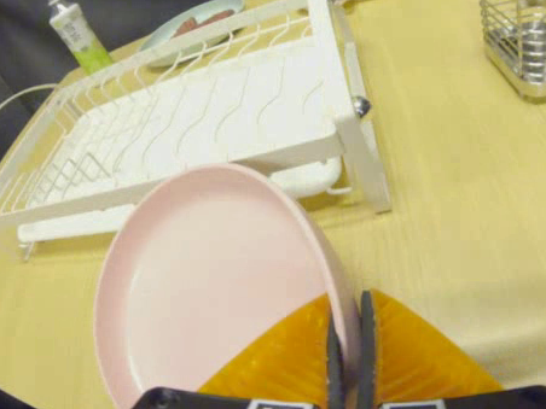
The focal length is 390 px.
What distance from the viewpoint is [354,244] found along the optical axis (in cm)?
23.5

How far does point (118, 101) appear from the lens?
510 millimetres

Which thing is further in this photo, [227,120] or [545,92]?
[227,120]

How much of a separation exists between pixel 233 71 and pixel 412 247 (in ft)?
1.106

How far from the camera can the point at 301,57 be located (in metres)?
0.403

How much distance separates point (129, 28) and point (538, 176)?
896mm

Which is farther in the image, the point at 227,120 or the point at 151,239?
the point at 227,120

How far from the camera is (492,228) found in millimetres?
199

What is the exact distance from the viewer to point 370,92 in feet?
1.070

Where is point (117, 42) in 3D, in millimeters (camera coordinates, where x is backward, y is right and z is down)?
(-819, -402, -422)

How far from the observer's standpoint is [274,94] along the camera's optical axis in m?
0.372

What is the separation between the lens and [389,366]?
97 millimetres

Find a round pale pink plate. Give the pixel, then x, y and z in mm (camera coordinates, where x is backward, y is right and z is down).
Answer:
(199, 280), at (-227, -45, 53)

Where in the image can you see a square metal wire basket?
(541, 28)

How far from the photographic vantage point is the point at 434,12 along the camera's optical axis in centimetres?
38.0

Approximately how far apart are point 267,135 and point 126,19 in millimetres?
691

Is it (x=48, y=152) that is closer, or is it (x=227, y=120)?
(x=227, y=120)

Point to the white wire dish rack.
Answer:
(199, 110)

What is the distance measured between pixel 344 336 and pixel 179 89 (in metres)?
0.438

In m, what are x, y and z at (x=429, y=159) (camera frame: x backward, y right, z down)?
(-0.250, 0.107, -0.034)
